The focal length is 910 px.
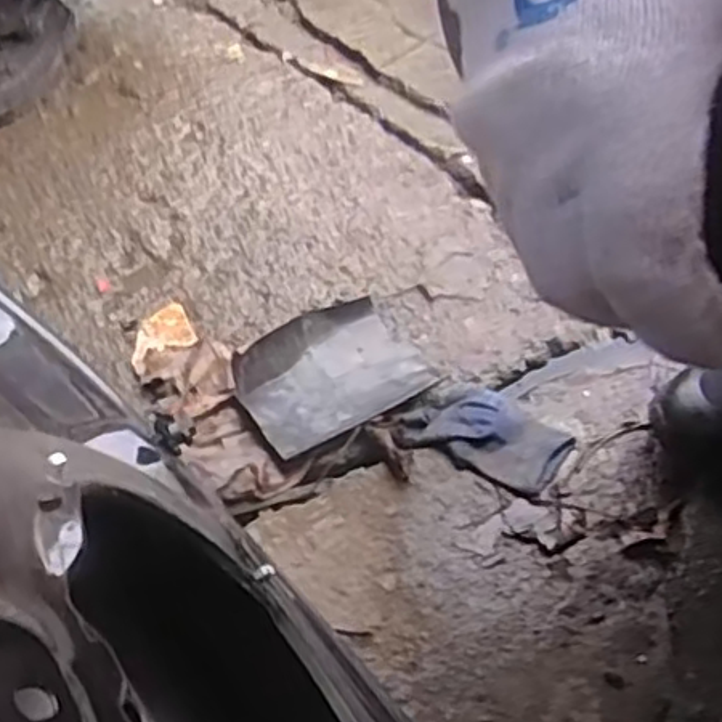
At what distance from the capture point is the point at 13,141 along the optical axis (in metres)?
0.96

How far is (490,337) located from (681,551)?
23.2cm

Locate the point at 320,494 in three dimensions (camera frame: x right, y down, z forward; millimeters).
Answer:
(-28, 92, 623)

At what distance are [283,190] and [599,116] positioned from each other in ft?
2.21

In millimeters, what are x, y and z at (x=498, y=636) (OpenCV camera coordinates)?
(81, 162, 535)

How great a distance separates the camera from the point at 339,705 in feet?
1.01

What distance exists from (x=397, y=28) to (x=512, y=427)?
2.020 feet

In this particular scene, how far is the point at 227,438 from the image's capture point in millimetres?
651

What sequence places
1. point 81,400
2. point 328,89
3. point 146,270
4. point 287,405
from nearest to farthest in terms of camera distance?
point 81,400
point 287,405
point 146,270
point 328,89

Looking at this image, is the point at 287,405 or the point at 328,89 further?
the point at 328,89

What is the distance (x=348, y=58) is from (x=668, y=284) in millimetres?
881

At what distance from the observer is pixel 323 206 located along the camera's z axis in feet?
2.85

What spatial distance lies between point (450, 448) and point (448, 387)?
69 mm

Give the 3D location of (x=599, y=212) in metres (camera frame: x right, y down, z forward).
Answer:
(0.059, -0.037, 0.239)

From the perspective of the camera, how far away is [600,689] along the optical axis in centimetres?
51.0

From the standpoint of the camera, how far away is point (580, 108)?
237 mm

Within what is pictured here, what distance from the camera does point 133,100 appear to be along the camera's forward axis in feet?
3.31

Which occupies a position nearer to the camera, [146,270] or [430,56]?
[146,270]

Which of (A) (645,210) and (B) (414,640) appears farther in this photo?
(B) (414,640)

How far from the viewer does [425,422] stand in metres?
0.67

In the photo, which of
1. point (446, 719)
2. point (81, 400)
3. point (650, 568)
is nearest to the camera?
point (81, 400)

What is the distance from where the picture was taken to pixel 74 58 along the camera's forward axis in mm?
1073

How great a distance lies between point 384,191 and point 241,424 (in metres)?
0.32
